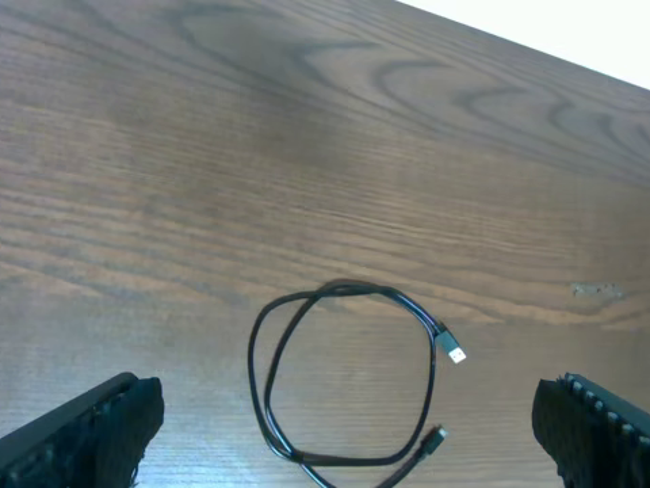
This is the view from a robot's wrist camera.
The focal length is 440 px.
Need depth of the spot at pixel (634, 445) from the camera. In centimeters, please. Its depth is about 6.9 cm.
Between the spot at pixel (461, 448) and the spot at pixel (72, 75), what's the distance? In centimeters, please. Just about 47.1 cm.
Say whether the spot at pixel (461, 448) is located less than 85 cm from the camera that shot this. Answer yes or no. Yes.
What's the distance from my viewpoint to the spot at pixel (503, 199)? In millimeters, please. The spot at pixel (503, 199) sits about 482 mm away.
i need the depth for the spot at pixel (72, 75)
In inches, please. Around 14.3 in.
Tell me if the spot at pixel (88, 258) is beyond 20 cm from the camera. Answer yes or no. Yes.
